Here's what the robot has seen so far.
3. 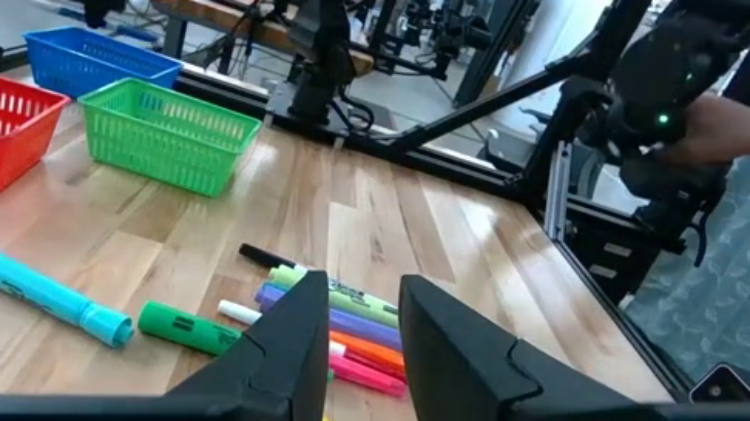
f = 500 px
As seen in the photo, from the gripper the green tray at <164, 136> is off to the left.
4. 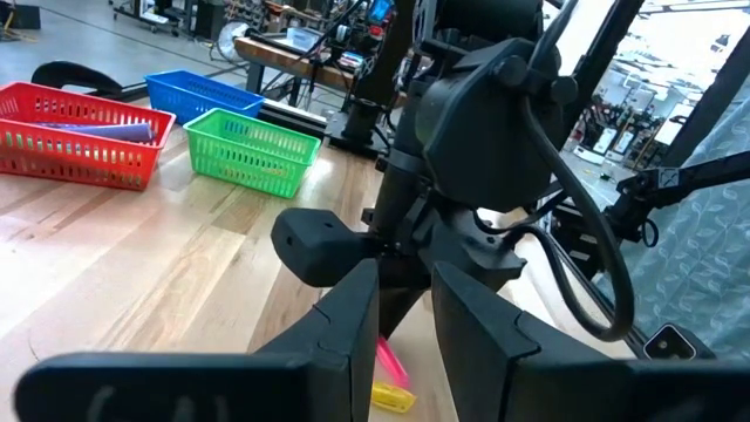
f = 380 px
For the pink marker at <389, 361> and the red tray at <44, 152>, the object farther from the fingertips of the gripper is the red tray.
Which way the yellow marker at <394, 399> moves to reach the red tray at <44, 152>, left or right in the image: left.
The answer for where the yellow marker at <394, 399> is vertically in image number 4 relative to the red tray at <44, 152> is down.
